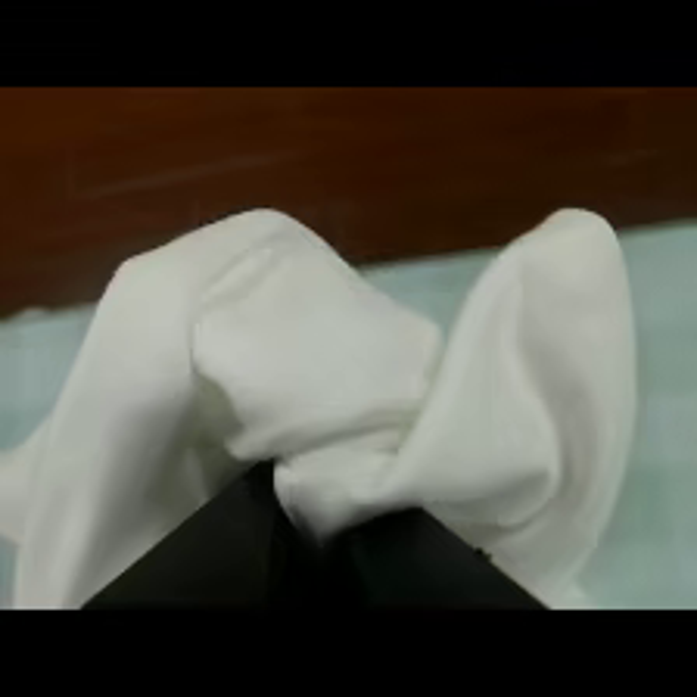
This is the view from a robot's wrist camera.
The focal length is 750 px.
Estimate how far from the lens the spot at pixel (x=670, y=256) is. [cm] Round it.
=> 42 cm
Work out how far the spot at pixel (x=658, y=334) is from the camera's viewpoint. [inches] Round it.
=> 16 in
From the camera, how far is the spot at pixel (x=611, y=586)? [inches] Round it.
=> 15 in
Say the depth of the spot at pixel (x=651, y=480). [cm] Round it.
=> 40 cm
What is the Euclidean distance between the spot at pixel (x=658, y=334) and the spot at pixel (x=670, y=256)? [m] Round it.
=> 0.04 m
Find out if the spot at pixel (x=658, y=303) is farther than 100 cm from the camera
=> No
